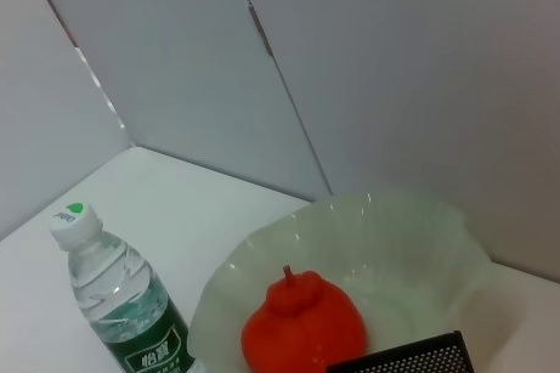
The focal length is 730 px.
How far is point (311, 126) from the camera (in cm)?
62.7
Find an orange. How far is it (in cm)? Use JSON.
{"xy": [303, 332], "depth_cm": 49.6}
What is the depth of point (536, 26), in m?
0.393
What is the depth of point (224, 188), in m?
0.801
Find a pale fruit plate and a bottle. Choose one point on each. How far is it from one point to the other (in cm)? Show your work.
Pale fruit plate: pixel (433, 243), depth ≈ 53.3 cm
Bottle: pixel (126, 307), depth ≈ 51.3 cm
Offset in the image plane ≈ 22.3 cm
Depth offset = 53.3 - 51.3 = 2.0 cm
Straight-line distance = √(offset in the image plane² + depth offset²) = √(22.3² + 2.0²) = 22.4 cm
